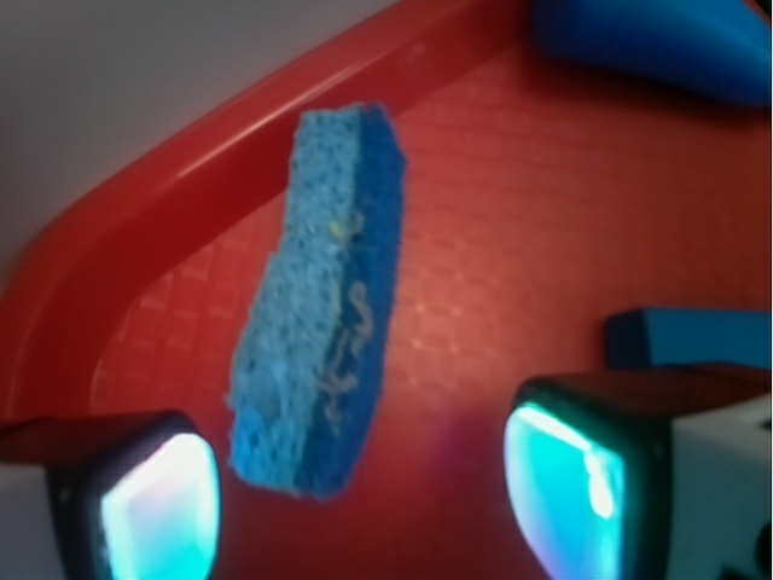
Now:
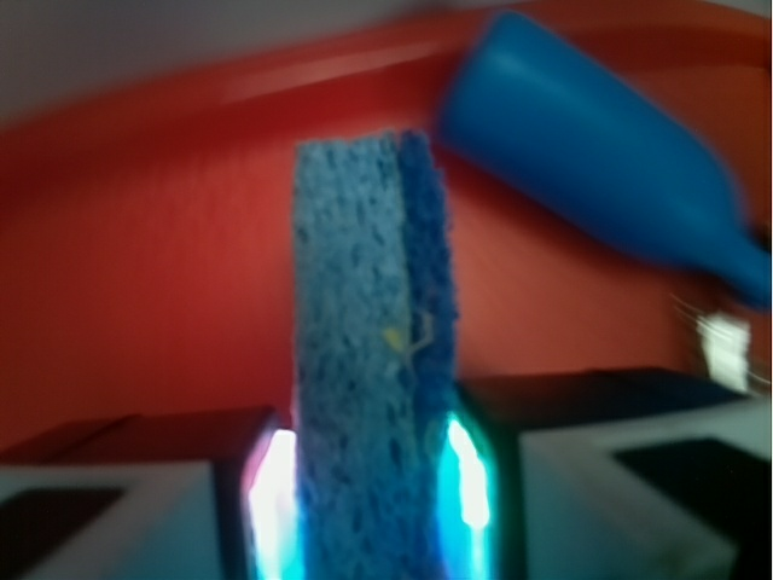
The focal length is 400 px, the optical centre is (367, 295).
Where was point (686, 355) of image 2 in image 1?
out of view
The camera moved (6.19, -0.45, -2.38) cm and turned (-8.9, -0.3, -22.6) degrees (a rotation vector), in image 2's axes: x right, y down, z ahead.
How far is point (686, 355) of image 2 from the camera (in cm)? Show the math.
In image 1: out of view, so can't triangulate
Depth ~ 12.7 cm
